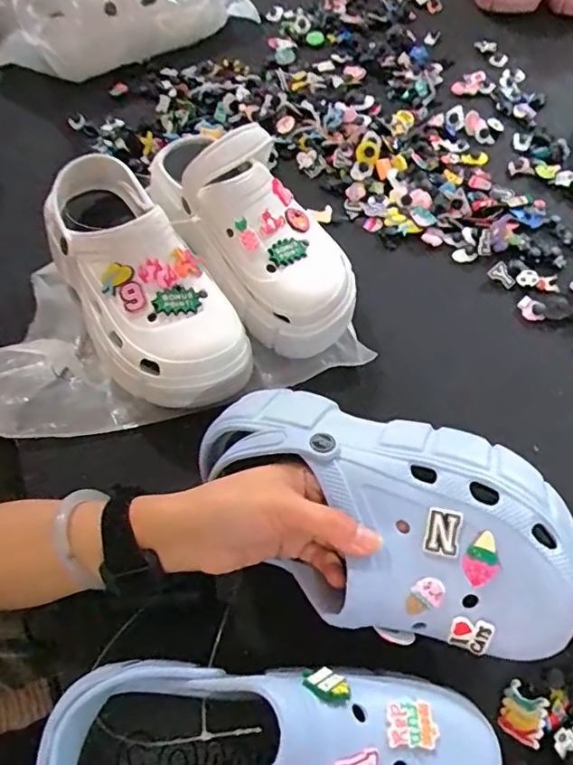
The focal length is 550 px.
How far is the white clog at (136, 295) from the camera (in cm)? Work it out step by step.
Opposite edges: (59, 171), (227, 399)
Actual size: about 23.9 cm
Size in the image = sqrt((227 - 59)^2 + (399 - 171)^2) = 283 px
Distance = focal length * actual size / size in the image = 550 * 23.9 / 283 = 46.4 cm
